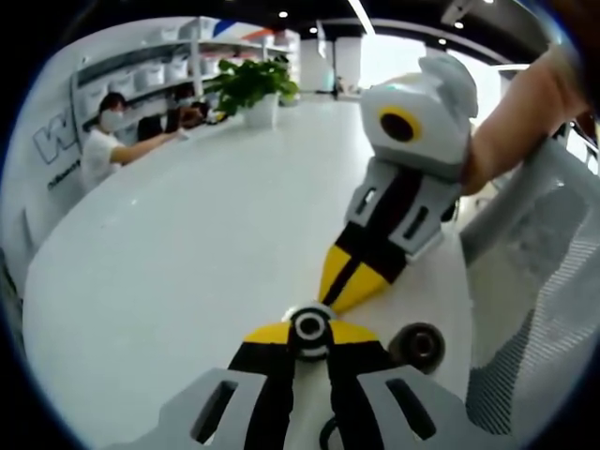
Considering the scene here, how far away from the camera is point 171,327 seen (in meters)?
0.133

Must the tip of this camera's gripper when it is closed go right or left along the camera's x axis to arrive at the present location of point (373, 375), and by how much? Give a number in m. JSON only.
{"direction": "right", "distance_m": 0.023}

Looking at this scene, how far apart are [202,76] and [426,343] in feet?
8.789

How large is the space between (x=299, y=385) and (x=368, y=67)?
523.3 centimetres

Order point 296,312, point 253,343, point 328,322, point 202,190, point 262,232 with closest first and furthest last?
point 253,343
point 328,322
point 296,312
point 262,232
point 202,190

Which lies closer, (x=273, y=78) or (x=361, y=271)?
(x=361, y=271)

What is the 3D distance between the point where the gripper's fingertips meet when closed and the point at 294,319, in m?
0.015

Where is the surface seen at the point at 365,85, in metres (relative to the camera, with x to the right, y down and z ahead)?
(1.380, -3.375, 3.602)

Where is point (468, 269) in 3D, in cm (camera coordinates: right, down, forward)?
(21.1, 5.0, 19.2)

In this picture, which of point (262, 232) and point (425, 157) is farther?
point (262, 232)

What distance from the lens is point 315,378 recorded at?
4.30 inches

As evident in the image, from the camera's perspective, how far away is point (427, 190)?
114mm

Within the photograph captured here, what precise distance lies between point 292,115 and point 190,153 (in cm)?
54.4

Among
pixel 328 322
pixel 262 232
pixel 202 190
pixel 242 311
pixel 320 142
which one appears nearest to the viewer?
pixel 328 322

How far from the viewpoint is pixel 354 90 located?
3578mm

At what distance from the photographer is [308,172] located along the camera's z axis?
33.9cm

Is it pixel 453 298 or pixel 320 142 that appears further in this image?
pixel 320 142

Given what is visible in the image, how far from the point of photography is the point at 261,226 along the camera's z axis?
0.762 feet

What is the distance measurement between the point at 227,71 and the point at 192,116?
3.564 feet

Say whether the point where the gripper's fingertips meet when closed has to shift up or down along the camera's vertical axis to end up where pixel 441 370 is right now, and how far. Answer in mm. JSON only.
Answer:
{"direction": "down", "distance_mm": 48}

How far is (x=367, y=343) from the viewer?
0.277ft

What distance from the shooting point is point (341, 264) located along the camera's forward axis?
0.473 ft

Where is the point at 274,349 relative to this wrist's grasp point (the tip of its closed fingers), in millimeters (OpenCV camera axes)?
(-18, -4, -35)

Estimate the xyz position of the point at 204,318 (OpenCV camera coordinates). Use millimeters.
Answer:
(-87, 75, 144)

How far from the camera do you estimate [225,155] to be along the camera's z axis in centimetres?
45.1

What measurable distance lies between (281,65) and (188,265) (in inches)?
28.75

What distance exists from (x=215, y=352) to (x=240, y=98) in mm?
732
